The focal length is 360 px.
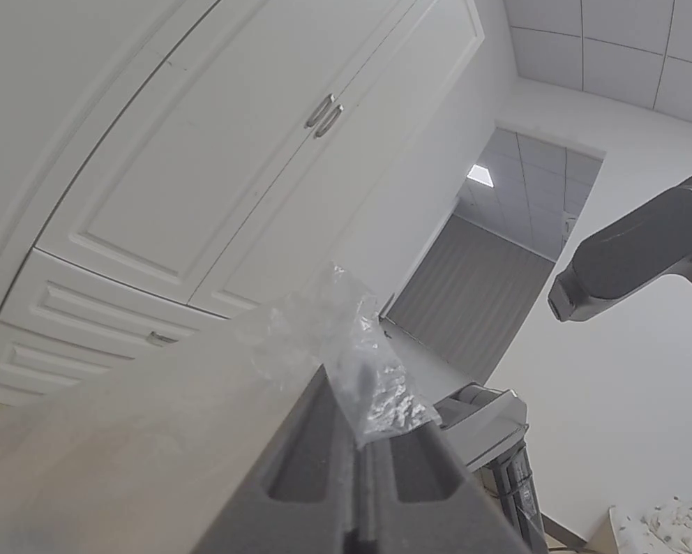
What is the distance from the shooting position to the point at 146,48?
1.661 ft

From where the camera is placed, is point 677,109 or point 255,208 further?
point 677,109

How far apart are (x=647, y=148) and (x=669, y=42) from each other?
0.779 metres

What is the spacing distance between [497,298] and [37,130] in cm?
713.1

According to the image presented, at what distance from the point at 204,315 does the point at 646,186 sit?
2.675m

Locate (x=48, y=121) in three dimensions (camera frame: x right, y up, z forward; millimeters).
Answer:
(-514, 229, 470)

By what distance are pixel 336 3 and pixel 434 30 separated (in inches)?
16.56

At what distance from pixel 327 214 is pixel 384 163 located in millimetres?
258

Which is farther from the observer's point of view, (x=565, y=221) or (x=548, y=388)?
(x=565, y=221)

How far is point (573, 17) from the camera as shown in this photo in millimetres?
1692

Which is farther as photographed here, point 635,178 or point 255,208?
point 635,178

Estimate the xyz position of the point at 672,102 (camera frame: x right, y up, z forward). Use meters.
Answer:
(2.321, 1.055, 1.762)

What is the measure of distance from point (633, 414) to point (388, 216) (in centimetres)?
197.8

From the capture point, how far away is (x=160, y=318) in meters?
0.855

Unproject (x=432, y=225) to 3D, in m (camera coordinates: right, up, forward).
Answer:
(0.670, 0.389, 2.758)

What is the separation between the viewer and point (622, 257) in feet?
0.524

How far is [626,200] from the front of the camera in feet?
6.613

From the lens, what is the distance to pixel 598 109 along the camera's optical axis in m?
2.204

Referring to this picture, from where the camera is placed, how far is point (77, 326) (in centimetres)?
71.1

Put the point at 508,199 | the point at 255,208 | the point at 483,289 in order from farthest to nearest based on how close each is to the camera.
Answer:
the point at 483,289
the point at 508,199
the point at 255,208

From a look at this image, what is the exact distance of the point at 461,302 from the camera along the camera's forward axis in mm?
7052

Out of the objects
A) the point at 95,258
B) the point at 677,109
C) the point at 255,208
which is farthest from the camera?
the point at 677,109

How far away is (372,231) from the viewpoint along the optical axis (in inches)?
87.50
